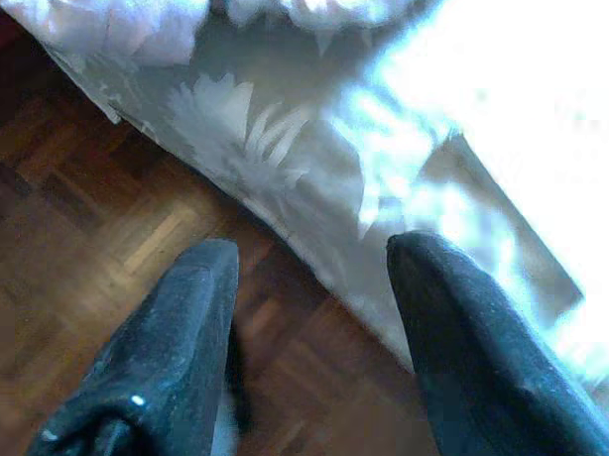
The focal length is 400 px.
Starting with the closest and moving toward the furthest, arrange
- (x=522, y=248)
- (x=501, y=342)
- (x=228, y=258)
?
1. (x=501, y=342)
2. (x=228, y=258)
3. (x=522, y=248)

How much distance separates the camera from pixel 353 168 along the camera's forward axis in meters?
0.262

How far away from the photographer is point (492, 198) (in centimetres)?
25.1

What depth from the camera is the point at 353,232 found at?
0.916 feet

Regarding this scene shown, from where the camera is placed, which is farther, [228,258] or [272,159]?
[272,159]

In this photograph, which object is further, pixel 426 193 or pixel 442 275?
pixel 426 193

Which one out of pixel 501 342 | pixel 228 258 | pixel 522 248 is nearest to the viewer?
pixel 501 342

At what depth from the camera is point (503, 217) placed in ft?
0.824

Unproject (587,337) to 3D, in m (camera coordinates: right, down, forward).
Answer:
(0.188, 0.073, 0.263)

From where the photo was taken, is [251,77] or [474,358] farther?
[251,77]

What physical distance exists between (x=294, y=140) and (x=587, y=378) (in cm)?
24.9

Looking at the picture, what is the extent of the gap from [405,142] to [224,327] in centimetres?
20.7

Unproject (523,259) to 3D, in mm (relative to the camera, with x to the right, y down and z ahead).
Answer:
(140, 20, 253)

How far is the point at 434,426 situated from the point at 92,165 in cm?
93.3

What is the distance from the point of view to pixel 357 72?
255 mm

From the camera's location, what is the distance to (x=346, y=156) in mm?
261

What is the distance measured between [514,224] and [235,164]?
0.203 m

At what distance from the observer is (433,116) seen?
252 millimetres

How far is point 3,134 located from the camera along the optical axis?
2.896ft

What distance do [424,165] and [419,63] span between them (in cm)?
6.6

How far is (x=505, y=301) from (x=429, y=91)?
218 millimetres

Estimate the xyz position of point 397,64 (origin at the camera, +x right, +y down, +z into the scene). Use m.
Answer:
(0.060, -0.105, 0.256)

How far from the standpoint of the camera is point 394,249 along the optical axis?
100 millimetres
